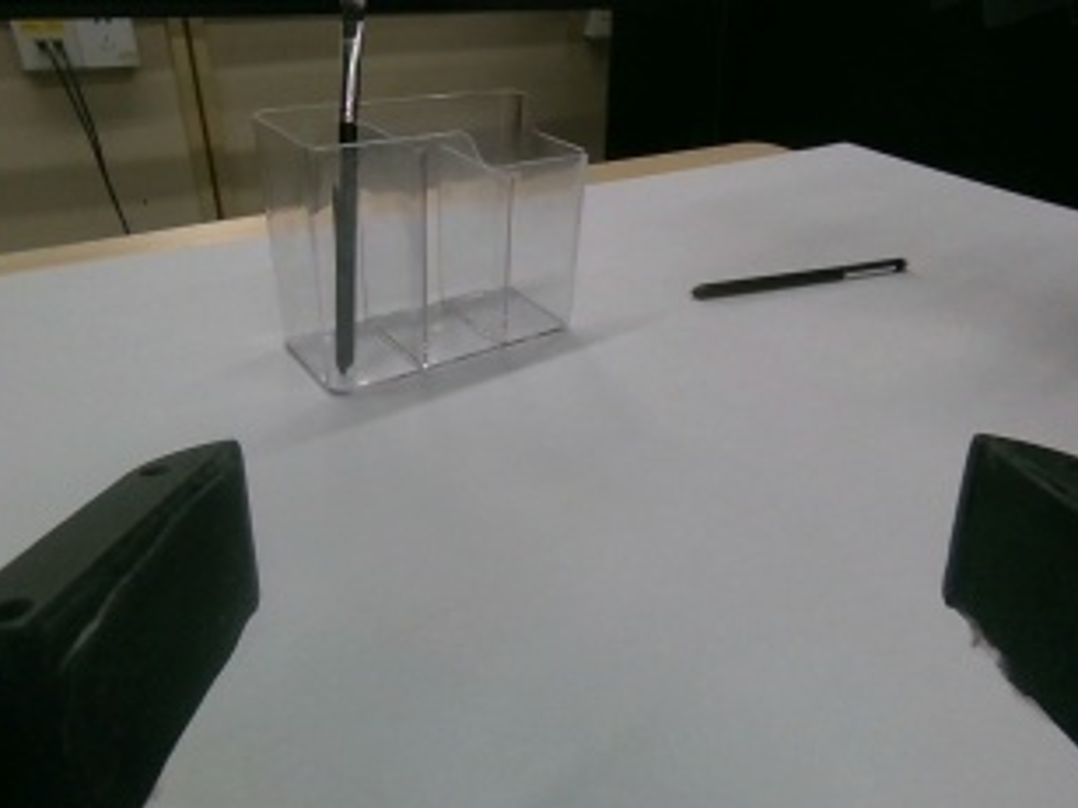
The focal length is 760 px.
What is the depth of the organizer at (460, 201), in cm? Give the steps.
Actual span ≈ 13.2 cm
Edge pixels: (273, 253), (580, 226)
Span in the image = √((580 - 273)² + (253 - 226)²) = 308 px
Distance from the camera = focal length × actual span / span in the image = 760 × 13.2 / 308 = 32.6 cm
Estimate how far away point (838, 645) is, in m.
0.22
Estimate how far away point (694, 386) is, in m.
0.34
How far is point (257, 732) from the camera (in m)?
0.19
